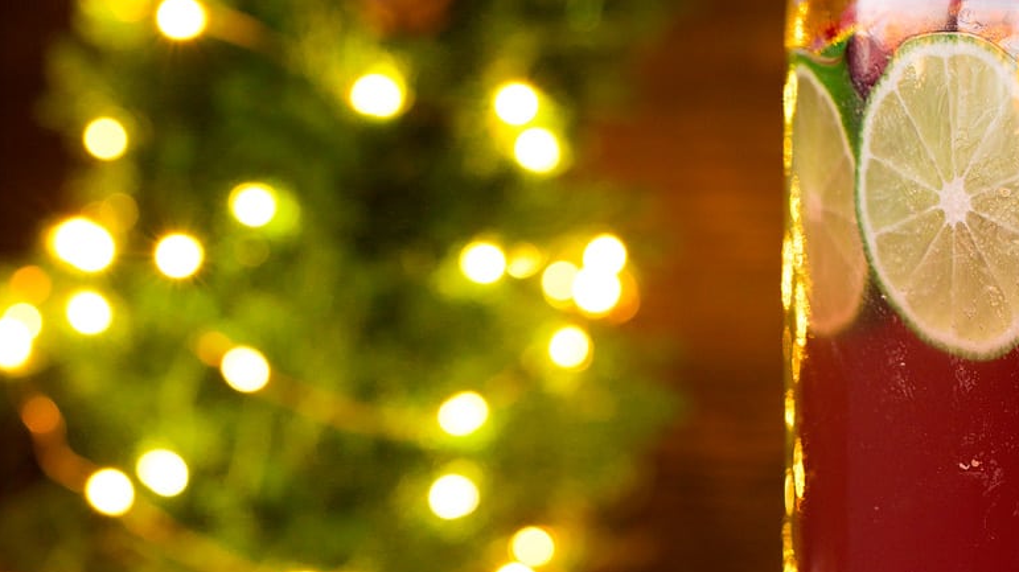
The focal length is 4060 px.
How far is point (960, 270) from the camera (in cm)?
66.1
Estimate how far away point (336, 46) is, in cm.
94.0
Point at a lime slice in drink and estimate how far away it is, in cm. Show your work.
Position in the image: (966, 193)
Opposite edges: (941, 31), (993, 352)
Apparent size = √((993 − 941)² + (352 − 31)²) = 325 px
Real size ≈ 5.3 cm
Distance from the camera = focal length × real size ÷ apparent size = 4060 × 5.3 ÷ 325 = 66.2 cm
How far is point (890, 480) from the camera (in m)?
0.684
